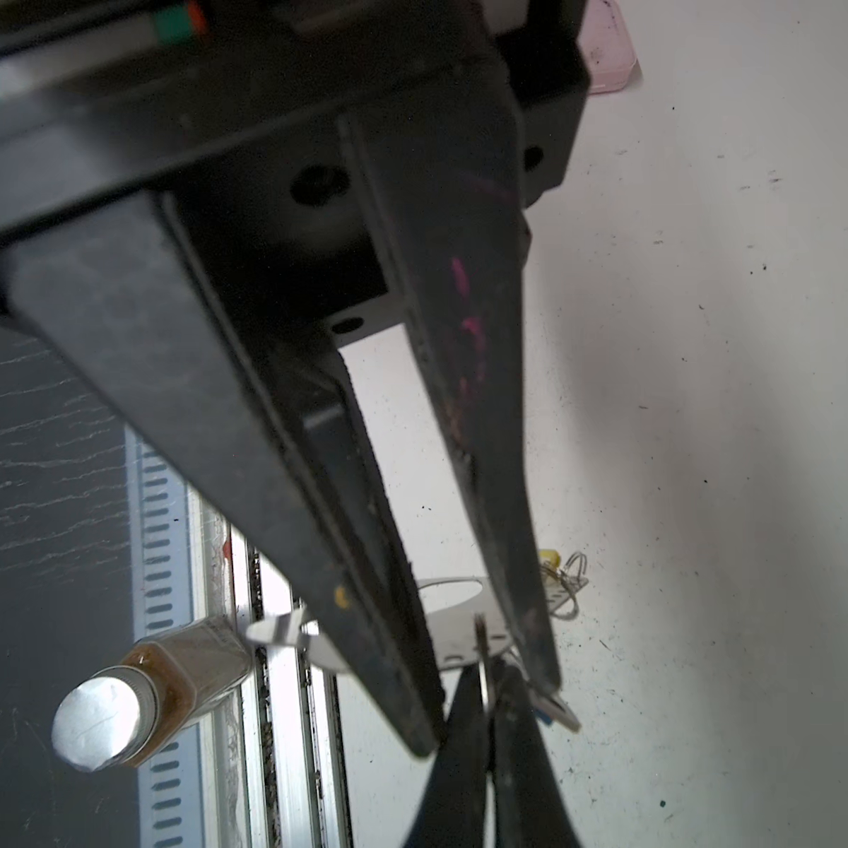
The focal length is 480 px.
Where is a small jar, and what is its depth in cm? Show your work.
Pixel: (137, 702)
Edges: (123, 659), (177, 732)
Size in pixels = sqrt((177 - 123)^2 + (732 - 659)^2) = 91 px
Real size ≈ 4.9 cm
Depth = focal length * real size / size in pixels = 480 * 4.9 / 91 = 25.8 cm
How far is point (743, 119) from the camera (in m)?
0.511
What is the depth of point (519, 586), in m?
0.068
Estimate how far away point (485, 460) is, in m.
0.064
